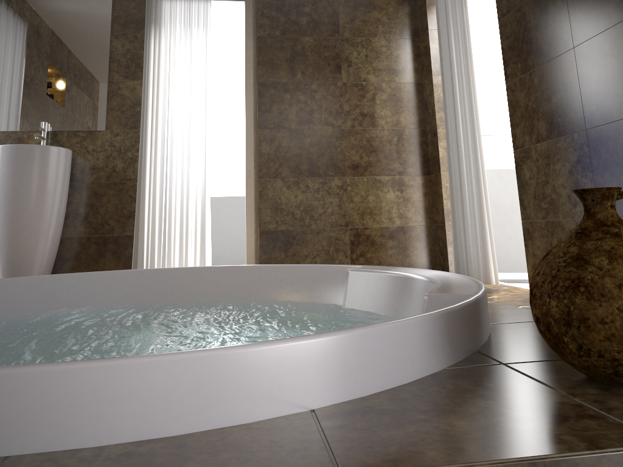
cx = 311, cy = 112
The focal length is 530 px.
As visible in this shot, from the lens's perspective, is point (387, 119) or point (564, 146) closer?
point (564, 146)

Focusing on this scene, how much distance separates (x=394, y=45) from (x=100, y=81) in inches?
86.1

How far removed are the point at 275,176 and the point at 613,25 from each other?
2362mm

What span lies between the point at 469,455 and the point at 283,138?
3307mm

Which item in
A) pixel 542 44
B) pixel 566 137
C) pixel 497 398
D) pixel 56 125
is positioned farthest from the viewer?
pixel 56 125

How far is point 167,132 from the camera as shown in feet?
12.0

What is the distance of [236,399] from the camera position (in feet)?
2.05

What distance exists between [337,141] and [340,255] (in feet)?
2.64

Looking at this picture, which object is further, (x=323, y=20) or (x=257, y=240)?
(x=323, y=20)

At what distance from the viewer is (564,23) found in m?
2.31

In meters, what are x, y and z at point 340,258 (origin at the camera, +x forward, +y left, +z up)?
(3.67, -0.20, -1.02)

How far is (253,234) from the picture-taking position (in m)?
3.72

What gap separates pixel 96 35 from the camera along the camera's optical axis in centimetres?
377

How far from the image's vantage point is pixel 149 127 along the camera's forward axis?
368cm

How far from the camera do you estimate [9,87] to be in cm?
360

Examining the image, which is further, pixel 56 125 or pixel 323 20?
pixel 323 20

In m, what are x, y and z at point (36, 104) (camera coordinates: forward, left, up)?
(3.60, 1.88, 0.05)

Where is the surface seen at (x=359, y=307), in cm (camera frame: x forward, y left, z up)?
(179, -16, -66)

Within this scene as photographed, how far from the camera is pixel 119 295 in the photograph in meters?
2.10

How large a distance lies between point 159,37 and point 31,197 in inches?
54.1

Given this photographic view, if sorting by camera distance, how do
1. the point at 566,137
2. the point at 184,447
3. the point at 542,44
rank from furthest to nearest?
the point at 542,44
the point at 566,137
the point at 184,447

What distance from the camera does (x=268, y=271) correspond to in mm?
2192

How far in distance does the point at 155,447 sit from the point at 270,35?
3.53 metres
